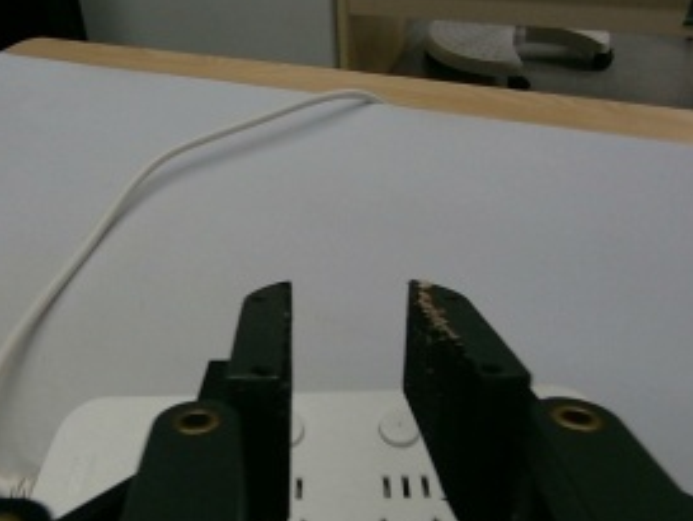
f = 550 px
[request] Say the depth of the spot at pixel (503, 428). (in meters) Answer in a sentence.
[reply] The spot at pixel (503, 428) has a depth from the camera of 0.075 m.
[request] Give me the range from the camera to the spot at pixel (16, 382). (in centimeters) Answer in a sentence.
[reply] The camera is separated from the spot at pixel (16, 382) by 24.9 cm.
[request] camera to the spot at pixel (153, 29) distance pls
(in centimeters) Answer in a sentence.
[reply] The spot at pixel (153, 29) lies at roughly 138.0 cm from the camera.
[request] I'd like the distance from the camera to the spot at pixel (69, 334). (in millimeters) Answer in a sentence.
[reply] The spot at pixel (69, 334) is at a depth of 270 mm.
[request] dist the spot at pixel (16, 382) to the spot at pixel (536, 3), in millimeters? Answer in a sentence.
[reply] The 3D distance between the spot at pixel (16, 382) and the spot at pixel (536, 3) comes to 1107 mm.
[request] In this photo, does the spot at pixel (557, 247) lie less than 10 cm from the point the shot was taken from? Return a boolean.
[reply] False
